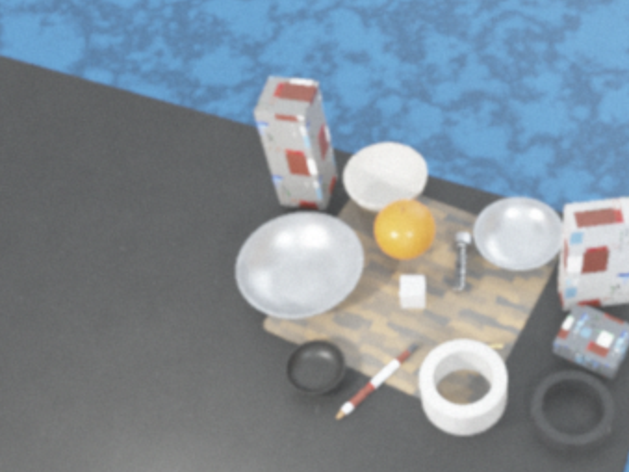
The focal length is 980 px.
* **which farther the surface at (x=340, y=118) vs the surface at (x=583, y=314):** the surface at (x=340, y=118)
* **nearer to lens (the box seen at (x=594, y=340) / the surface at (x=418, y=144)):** the box seen at (x=594, y=340)
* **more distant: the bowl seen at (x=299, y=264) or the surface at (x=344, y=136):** the surface at (x=344, y=136)
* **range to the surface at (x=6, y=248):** 1.5 m
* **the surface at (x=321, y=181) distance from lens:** 1.4 m
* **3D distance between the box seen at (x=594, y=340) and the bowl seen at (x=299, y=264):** 0.4 m
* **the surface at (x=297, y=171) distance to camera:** 1.4 m
